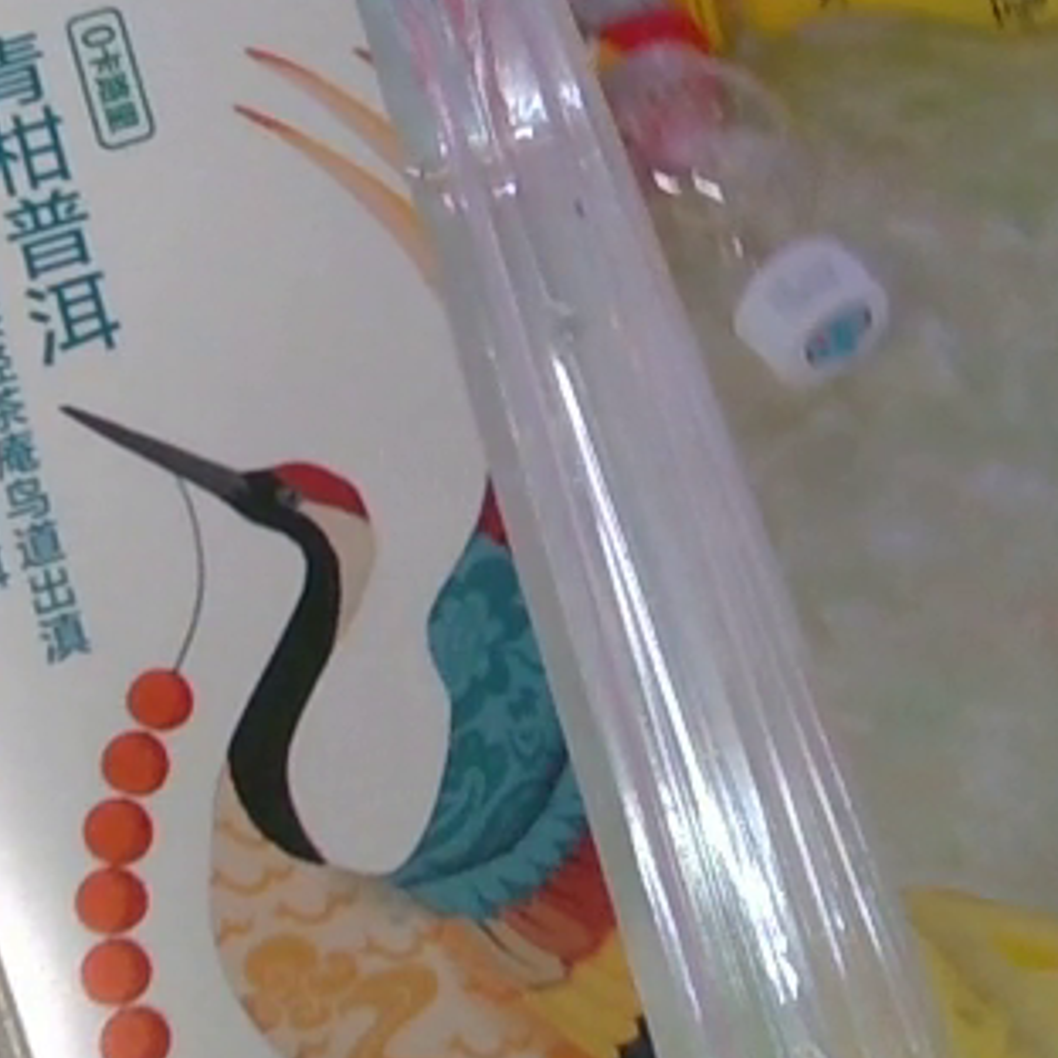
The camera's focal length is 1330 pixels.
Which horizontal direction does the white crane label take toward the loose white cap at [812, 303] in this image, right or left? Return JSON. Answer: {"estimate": "right"}
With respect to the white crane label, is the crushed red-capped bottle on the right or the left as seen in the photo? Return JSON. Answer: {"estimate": "right"}
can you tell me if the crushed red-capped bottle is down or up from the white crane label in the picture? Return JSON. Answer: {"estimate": "up"}
